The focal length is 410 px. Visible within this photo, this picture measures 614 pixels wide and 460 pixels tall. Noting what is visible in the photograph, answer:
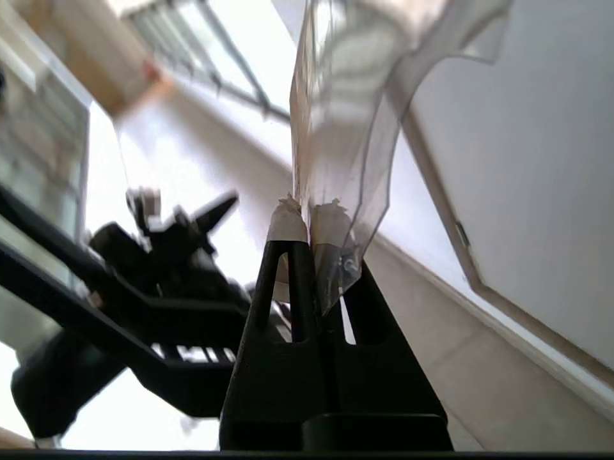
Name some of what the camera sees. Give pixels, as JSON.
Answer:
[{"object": "blurred glass panel", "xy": [34, 140]}]

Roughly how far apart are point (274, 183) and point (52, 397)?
2330 millimetres

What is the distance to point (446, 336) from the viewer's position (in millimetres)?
1537

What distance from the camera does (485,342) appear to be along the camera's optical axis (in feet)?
4.761

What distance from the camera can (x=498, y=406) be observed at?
1.307 metres

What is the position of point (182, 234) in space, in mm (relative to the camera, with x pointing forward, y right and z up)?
(684, -212, -8)

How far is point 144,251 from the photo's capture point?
0.649 meters

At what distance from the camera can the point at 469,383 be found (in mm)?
1393

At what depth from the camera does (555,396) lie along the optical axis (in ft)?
4.107

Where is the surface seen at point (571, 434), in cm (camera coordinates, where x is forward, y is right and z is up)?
(118.0, 71.9, -55.9)

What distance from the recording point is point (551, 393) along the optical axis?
126.2 cm

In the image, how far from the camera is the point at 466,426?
4.299ft
